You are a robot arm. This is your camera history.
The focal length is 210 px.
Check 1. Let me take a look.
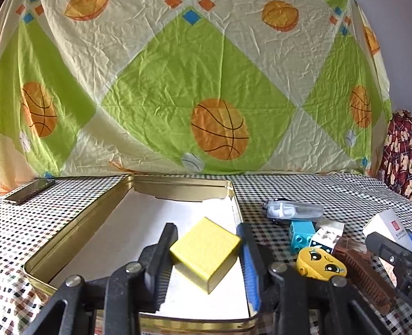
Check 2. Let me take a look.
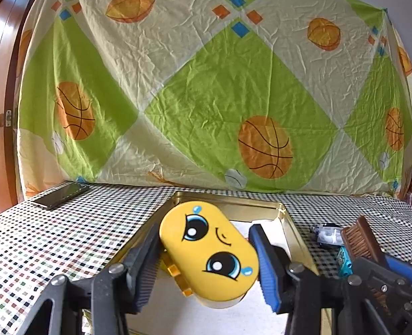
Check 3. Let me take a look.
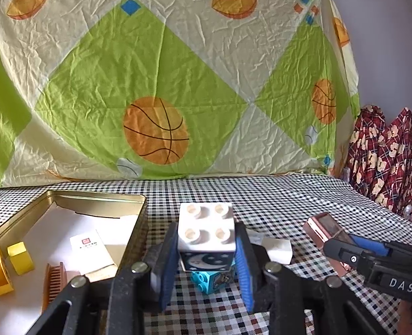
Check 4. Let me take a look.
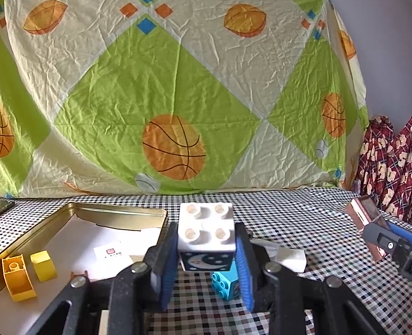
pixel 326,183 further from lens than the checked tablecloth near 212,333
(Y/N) Y
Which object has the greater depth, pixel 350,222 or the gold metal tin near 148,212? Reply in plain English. Between pixel 350,222 and the gold metal tin near 148,212, the one lying at greater depth is pixel 350,222.
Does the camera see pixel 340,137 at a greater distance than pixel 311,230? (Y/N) Y
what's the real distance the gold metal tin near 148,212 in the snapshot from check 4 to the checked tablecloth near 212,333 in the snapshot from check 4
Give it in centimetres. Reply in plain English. The estimated distance from the checked tablecloth near 212,333 in the snapshot from check 4 to the gold metal tin near 148,212 in the snapshot from check 4 is 21.7 cm.
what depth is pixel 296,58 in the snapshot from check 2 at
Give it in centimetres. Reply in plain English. The depth of pixel 296,58 in the snapshot from check 2 is 45.3 cm.
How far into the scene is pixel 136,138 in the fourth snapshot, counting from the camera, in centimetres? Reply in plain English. Along the camera's viewing axis, pixel 136,138 in the fourth snapshot is 44.8 cm out.
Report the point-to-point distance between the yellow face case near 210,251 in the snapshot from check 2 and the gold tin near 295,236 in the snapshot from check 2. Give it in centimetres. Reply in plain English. The direct distance between the yellow face case near 210,251 in the snapshot from check 2 and the gold tin near 295,236 in the snapshot from check 2 works out to 19.1 cm.
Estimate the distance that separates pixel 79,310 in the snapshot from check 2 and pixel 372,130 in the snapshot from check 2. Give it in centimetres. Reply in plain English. Taking depth into account, pixel 79,310 in the snapshot from check 2 and pixel 372,130 in the snapshot from check 2 are 77.1 cm apart.
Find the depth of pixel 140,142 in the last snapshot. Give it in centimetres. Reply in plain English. The depth at pixel 140,142 in the last snapshot is 45.2 cm.
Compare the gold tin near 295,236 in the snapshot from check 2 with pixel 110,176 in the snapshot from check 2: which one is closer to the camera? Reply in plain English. For the gold tin near 295,236 in the snapshot from check 2 versus pixel 110,176 in the snapshot from check 2, closer to the camera is the gold tin near 295,236 in the snapshot from check 2.
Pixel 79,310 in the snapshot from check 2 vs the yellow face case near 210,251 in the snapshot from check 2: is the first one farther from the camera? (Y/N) N
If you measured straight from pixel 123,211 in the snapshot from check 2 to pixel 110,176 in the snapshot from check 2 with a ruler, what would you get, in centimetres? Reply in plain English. Pixel 123,211 in the snapshot from check 2 and pixel 110,176 in the snapshot from check 2 are 16.1 cm apart.
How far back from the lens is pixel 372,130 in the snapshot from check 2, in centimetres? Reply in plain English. The camera is separated from pixel 372,130 in the snapshot from check 2 by 49.9 cm.
